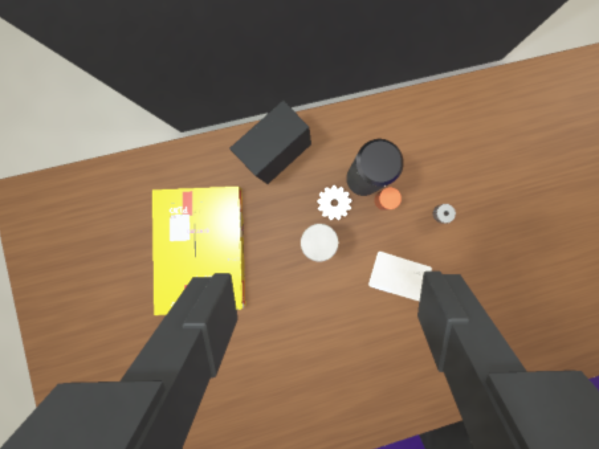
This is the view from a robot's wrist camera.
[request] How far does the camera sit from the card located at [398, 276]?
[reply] Around 0.440 metres.
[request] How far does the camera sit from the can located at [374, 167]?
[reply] Around 0.310 metres.
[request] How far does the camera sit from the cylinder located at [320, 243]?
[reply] Around 0.369 metres.
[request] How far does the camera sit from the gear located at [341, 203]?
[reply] Around 0.432 metres.
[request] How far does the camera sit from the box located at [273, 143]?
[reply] Around 0.368 metres.
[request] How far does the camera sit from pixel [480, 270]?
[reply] Around 0.430 metres.
